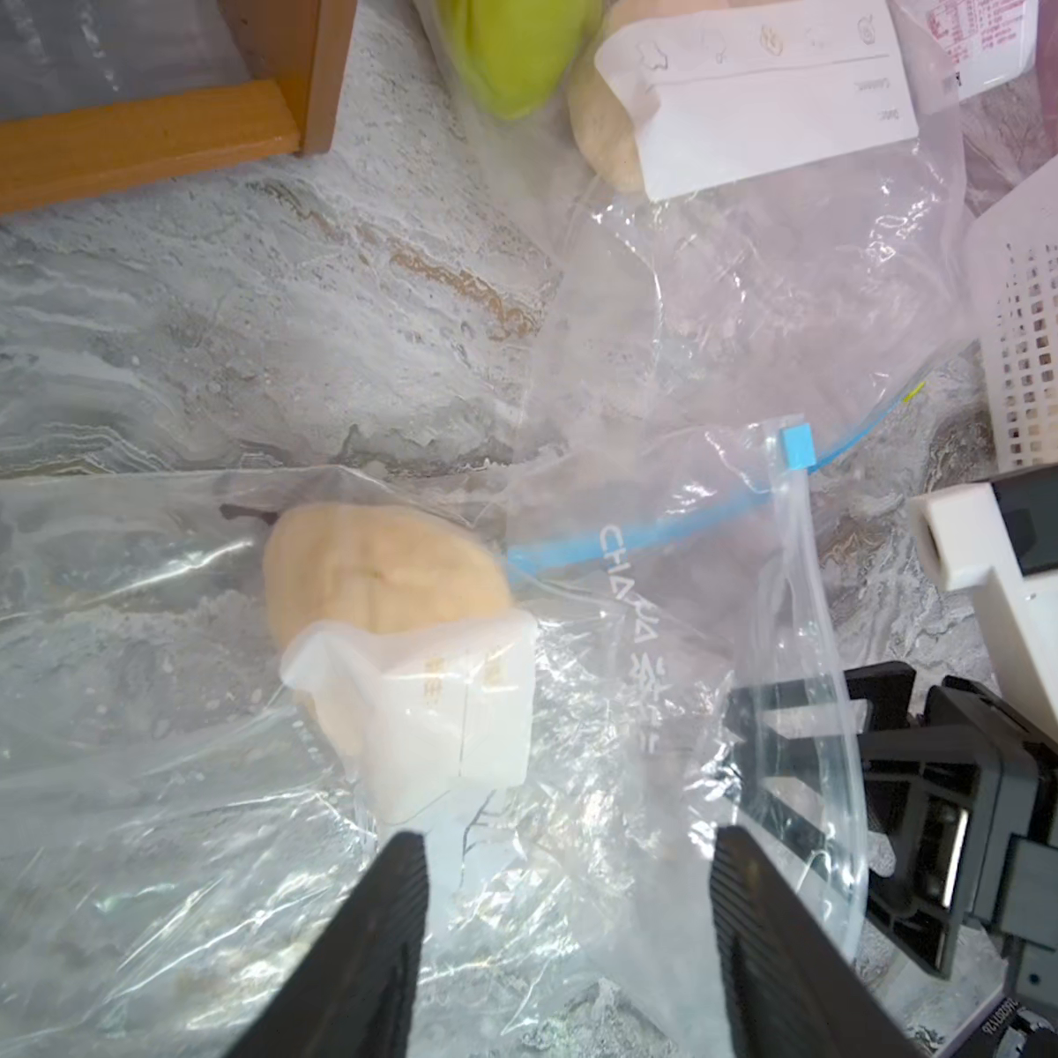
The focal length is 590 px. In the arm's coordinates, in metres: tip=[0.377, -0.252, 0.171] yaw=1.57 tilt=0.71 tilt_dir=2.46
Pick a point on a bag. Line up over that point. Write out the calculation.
Bag: at (58, 824)
Going straight down, the gripper lands at: (439, 733)
Gap right in the picture ≈ -0.098 m
Gap up in the picture ≈ -0.033 m
Picture right, in the arm's axes = (cos(yaw), sin(yaw)) = (cos(1.57), sin(1.57)) = (0.001, 1.000)
Picture up, in the arm's axes = (-sin(yaw), cos(yaw)) = (-1.000, 0.001)
Move = gap right × picture right + gap up × picture up = -0.098 × (0.001, 1.000) + (-0.033) × (-1.000, 0.001) = (0.033, -0.098) m
Target = tip + move = (0.377, -0.252) + (0.033, -0.098) = (0.410, -0.350) m
Distance to move = √(0.033² + (-0.098)²) = 0.103 m
Already lined up (within 0.02 m)? 0.103 ≥ 0.02, so no
